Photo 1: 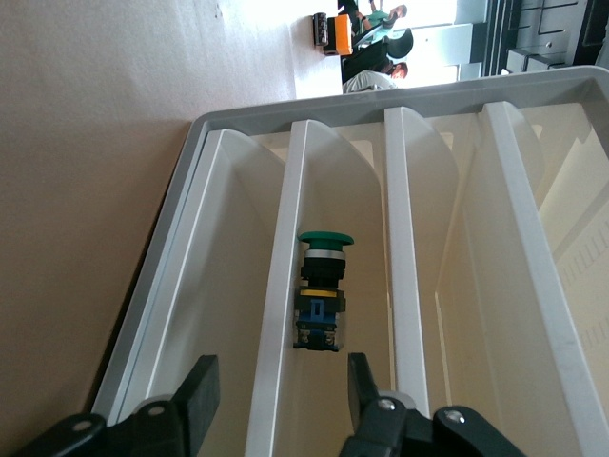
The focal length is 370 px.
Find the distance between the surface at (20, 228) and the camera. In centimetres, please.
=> The depth is 14.9 cm.
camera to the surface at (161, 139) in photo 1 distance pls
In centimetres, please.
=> It's about 24.6 cm away.
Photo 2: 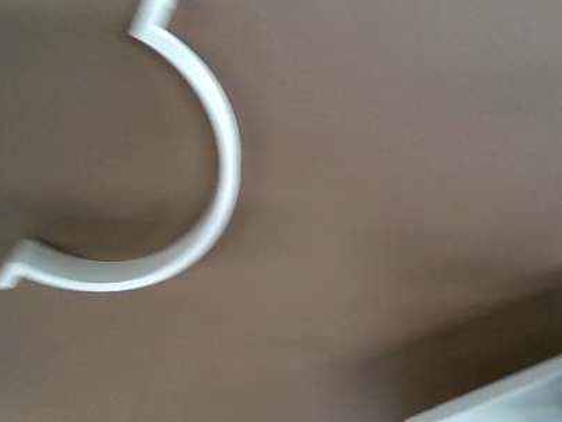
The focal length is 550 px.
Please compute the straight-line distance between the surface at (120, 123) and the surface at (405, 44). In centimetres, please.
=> Best guess: 16.6 cm.
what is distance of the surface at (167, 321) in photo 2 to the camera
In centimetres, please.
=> Maybe 36.6 cm.
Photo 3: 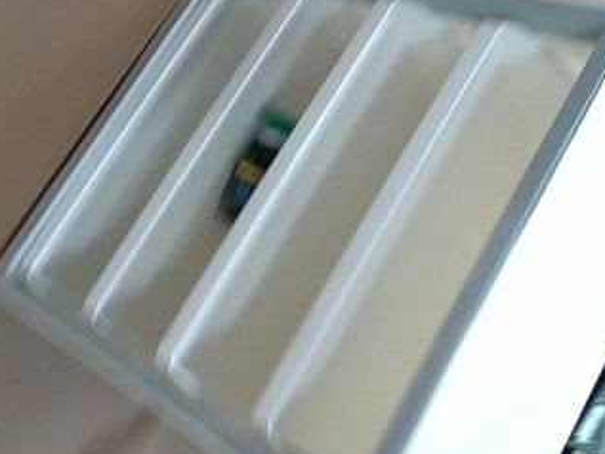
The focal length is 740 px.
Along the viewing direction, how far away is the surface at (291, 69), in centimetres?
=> Its depth is about 47.9 cm.
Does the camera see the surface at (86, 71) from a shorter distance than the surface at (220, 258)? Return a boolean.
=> False
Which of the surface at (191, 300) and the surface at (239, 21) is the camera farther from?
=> That's the surface at (239, 21).
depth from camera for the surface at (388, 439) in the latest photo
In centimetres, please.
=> Roughly 35.2 cm from the viewpoint.
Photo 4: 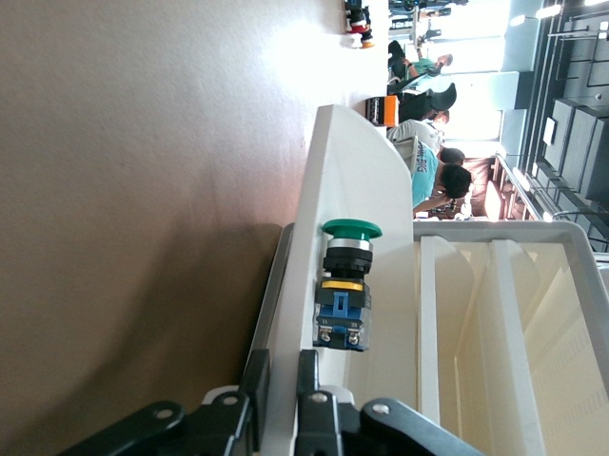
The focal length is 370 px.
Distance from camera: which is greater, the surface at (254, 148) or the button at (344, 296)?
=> The surface at (254, 148) sits farther back.
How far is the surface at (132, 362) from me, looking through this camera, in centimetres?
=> It's roughly 19.5 cm from the lens.
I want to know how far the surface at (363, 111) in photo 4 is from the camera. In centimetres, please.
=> Roughly 90.9 cm.
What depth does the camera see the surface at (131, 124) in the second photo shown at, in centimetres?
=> The surface at (131, 124) in the second photo shown sits about 31.4 cm away.
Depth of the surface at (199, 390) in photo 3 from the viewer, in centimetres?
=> Roughly 39.1 cm.
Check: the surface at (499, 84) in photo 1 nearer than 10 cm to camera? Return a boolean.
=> False
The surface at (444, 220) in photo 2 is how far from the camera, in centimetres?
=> Somewhere near 35.4 cm.
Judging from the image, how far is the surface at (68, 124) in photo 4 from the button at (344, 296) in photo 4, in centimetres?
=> Straight line: 15.2 cm.
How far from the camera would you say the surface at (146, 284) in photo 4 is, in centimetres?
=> Depth: 20.3 cm.
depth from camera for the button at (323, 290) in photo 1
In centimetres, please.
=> Around 23.2 cm.
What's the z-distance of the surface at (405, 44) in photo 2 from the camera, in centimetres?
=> The camera is 30.9 cm from the surface at (405, 44) in photo 2.
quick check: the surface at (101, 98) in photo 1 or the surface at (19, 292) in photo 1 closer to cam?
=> The closer one is the surface at (19, 292) in photo 1.
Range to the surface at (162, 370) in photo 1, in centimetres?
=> Around 19.7 cm.
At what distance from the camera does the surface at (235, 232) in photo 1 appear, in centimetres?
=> 29.2 cm, roughly.
